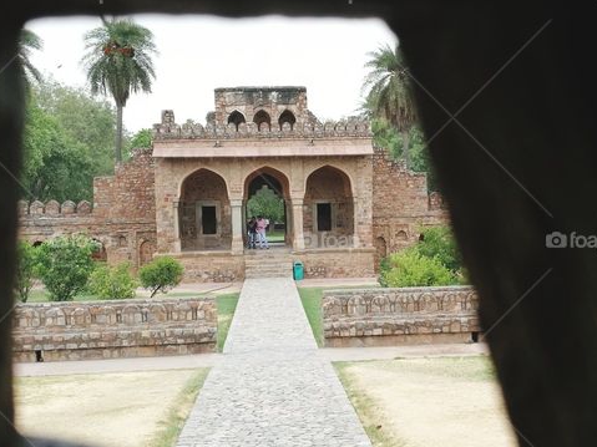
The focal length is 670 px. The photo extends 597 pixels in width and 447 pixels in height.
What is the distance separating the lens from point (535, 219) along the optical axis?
313 centimetres

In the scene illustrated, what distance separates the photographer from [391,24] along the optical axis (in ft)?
11.8

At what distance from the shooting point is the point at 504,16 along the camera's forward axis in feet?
9.76

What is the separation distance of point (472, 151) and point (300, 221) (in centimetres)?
2239

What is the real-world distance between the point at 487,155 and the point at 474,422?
466 cm

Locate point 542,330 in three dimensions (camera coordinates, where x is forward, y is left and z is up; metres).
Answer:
(3.23, -1.17, -0.51)

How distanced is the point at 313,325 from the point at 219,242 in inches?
566

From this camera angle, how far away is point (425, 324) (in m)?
12.9

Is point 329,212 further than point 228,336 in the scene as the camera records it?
Yes

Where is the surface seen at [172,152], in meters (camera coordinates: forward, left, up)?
(25.17, 4.72, 2.68)

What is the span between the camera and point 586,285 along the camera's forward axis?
9.30 ft

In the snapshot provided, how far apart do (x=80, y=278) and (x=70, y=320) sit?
316 centimetres

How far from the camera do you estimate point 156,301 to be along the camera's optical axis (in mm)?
13004

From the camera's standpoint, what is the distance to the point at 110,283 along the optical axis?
16520mm

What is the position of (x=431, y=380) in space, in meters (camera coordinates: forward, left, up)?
(9.51, -1.88, -2.21)

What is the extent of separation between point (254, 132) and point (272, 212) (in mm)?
20044

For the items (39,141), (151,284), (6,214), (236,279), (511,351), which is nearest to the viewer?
(511,351)

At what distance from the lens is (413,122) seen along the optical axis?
35.4 meters

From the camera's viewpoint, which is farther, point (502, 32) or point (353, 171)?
point (353, 171)

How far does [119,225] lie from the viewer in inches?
1067

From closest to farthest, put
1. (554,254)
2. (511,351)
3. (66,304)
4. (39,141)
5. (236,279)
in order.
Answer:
(554,254) → (511,351) → (66,304) → (236,279) → (39,141)

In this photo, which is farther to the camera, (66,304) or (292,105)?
(292,105)

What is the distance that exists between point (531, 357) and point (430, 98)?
1470mm
